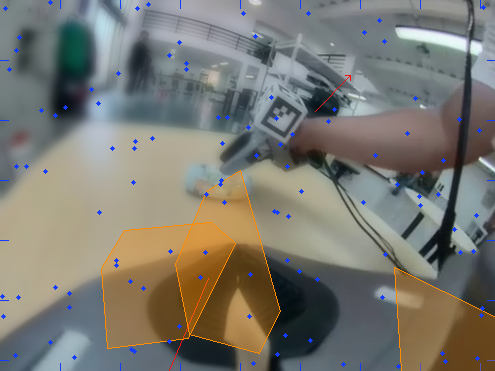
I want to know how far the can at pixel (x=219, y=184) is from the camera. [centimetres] 32.5cm
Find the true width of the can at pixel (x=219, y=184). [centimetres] 5.7cm
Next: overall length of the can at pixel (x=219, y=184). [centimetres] 14.2cm
